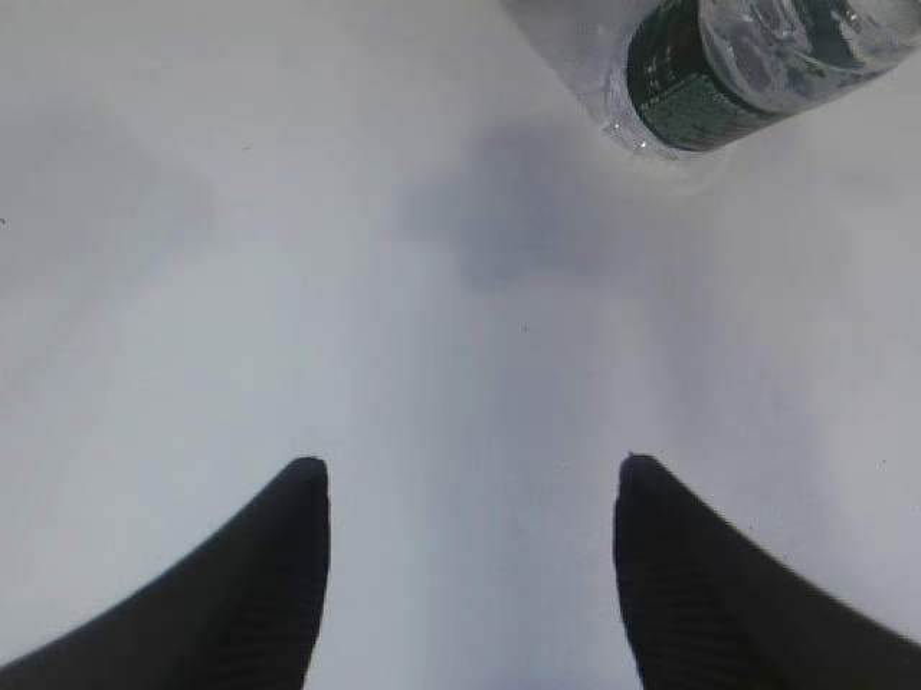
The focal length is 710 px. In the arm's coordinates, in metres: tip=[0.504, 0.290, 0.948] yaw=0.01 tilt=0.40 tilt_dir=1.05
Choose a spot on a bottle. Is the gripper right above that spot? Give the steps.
Bottle: pixel (714, 71)
Where the gripper would land: (377, 397)
Gap right in the image ≈ 0.103 m
Gap up in the image ≈ 0.118 m
Image right, in the arm's axes = (cos(yaw), sin(yaw)) = (cos(0.01), sin(0.01)) = (1.000, 0.010)
Image up, in the arm's axes = (-sin(yaw), cos(yaw)) = (-0.010, 1.000)
Move = gap right * image right + gap up * image up = 0.103 * (1.000, 0.010) + 0.118 * (-0.010, 1.000) = (0.102, 0.119) m
Goal = tip + move = (0.504, 0.290) + (0.102, 0.119) = (0.606, 0.409) m
Distance to move = sqrt(0.102^2 + 0.119^2) = 0.157 m
Lined up (within 0.02 m)? 0.157 >= 0.02, so no
